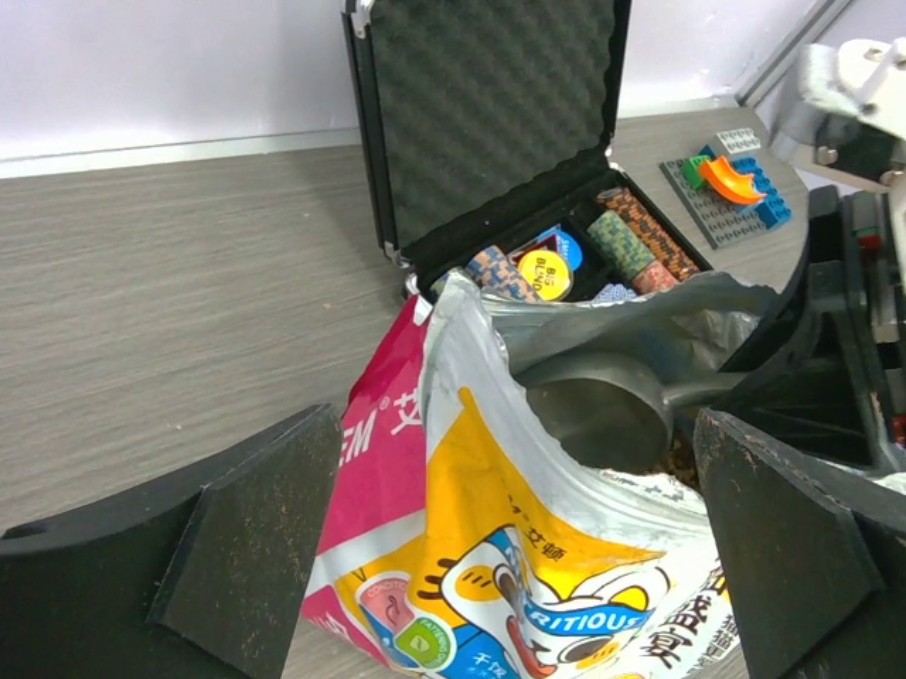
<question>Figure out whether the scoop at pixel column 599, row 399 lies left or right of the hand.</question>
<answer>right</answer>
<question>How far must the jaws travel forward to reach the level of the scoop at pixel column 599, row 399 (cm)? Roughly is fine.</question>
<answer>9 cm</answer>
